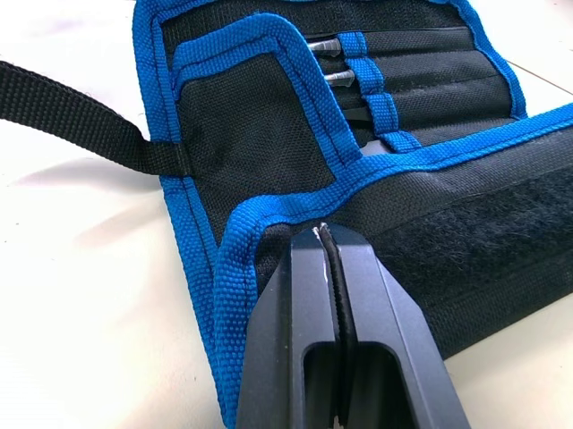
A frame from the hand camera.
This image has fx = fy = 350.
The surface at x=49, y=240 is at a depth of 4 inches.
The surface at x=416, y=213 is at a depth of 4 inches.
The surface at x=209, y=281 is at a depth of 4 inches.
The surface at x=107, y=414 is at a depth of 3 inches.
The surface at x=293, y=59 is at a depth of 5 inches.
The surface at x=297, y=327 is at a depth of 2 inches.
